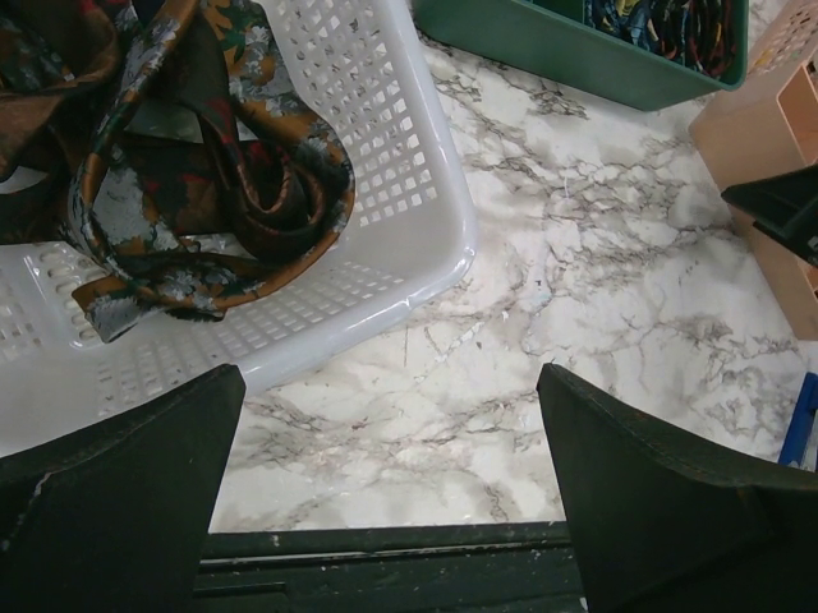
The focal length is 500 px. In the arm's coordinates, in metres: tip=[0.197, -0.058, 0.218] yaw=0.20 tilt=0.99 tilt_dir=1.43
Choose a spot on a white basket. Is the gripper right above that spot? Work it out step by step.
White basket: pixel (350, 51)
Spot straight below the gripper: (300, 358)
Error right in the image ≈ 0.036 m
Error up in the image ≈ 0.177 m
Image right, in the arm's axes = (cos(yaw), sin(yaw)) = (cos(0.20), sin(0.20)) = (0.980, 0.199)
Image up, in the arm's axes = (-sin(yaw), cos(yaw)) = (-0.199, 0.980)
Move = error right × image right + error up × image up = 0.036 × (0.980, 0.199) + 0.177 × (-0.199, 0.980) = (0.000, 0.181) m
Goal = tip + move = (0.197, -0.058) + (0.000, 0.181) = (0.197, 0.123) m
Distance to move = √(0.000² + 0.181²) = 0.181 m
Lined up (within 0.02 m)? 0.181 ≥ 0.02, so no
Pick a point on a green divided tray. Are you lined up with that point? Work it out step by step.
Green divided tray: pixel (534, 38)
Spot straight below the gripper: (300, 358)
Error right in the image ≈ 0.188 m
Error up in the image ≈ 0.234 m
Image right, in the arm's axes = (cos(yaw), sin(yaw)) = (cos(0.20), sin(0.20)) = (0.980, 0.199)
Image up, in the arm's axes = (-sin(yaw), cos(yaw)) = (-0.199, 0.980)
Move = error right × image right + error up × image up = 0.188 × (0.980, 0.199) + 0.234 × (-0.199, 0.980) = (0.138, 0.267) m
Goal = tip + move = (0.197, -0.058) + (0.138, 0.267) = (0.335, 0.209) m
Distance to move = √(0.138² + 0.267²) = 0.301 m
Lined up (within 0.02 m)? 0.301 ≥ 0.02, so no
